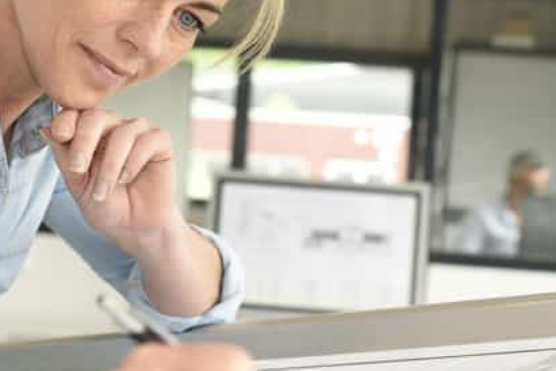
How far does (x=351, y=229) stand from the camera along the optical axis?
3606 millimetres

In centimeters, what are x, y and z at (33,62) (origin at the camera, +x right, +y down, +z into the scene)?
(-22, -11, 110)

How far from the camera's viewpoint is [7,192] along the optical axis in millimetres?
1055

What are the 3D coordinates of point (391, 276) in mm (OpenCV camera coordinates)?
(327, 262, 3581)

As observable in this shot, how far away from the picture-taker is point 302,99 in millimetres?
4347

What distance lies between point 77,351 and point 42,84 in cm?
24

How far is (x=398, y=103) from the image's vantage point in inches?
167

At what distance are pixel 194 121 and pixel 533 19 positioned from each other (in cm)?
127

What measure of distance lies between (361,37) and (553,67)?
2.37ft

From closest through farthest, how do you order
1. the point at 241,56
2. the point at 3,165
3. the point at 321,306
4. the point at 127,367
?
the point at 127,367 → the point at 3,165 → the point at 241,56 → the point at 321,306

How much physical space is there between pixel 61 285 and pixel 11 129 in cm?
304

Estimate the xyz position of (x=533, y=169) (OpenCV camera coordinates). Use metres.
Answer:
(0.89, -0.05, 4.33)

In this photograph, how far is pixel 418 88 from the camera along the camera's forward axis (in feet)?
13.8

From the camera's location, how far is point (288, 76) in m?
4.36

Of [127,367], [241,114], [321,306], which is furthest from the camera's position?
[241,114]

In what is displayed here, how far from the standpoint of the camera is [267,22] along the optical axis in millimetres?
1399

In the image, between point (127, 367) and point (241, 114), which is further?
point (241, 114)

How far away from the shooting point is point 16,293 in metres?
4.14

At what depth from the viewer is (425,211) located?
3.56m

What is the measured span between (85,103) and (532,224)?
10.9 feet

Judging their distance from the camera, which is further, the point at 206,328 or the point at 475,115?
the point at 475,115

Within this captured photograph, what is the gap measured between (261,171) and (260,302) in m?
0.75

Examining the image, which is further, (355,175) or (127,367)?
(355,175)
